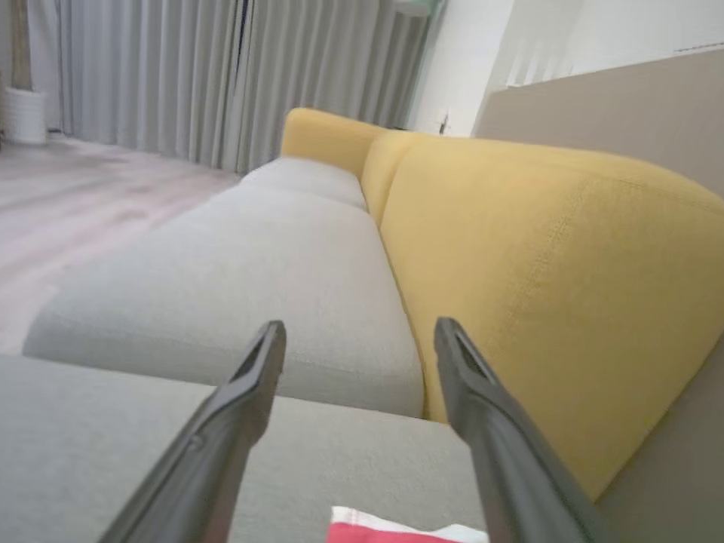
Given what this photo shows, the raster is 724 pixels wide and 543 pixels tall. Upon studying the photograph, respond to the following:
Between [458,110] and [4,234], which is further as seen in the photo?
[458,110]

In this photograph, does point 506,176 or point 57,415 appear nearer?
point 57,415

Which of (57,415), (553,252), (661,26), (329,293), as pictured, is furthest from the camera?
(661,26)

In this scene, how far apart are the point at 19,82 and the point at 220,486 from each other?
11.777ft

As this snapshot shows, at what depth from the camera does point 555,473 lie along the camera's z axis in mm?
60

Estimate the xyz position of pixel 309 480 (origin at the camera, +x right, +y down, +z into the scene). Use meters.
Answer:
(-0.041, 0.163, 0.275)

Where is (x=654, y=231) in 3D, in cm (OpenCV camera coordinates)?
(31.6, -4.4, 40.5)

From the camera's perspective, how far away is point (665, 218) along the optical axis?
0.41 metres

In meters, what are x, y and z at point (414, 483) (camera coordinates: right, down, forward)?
(0.045, 0.181, 0.305)

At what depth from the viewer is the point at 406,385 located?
1.733 feet

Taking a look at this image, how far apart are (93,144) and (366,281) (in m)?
3.41

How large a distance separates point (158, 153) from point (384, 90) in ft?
6.67

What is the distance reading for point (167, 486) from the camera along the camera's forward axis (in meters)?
0.06

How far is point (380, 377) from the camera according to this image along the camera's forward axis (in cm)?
51.1

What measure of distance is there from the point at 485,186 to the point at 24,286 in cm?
126.4

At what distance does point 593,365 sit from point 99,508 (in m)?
0.50

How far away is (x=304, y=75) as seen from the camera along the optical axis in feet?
10.47

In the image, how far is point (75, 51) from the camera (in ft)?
9.83

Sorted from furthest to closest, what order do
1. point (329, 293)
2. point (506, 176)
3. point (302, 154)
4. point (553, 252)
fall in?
point (302, 154), point (329, 293), point (506, 176), point (553, 252)

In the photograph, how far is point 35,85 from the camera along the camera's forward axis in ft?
9.28

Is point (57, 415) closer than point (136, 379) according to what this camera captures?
Yes

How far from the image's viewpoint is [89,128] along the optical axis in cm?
318.4

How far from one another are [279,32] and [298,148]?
47.38 inches
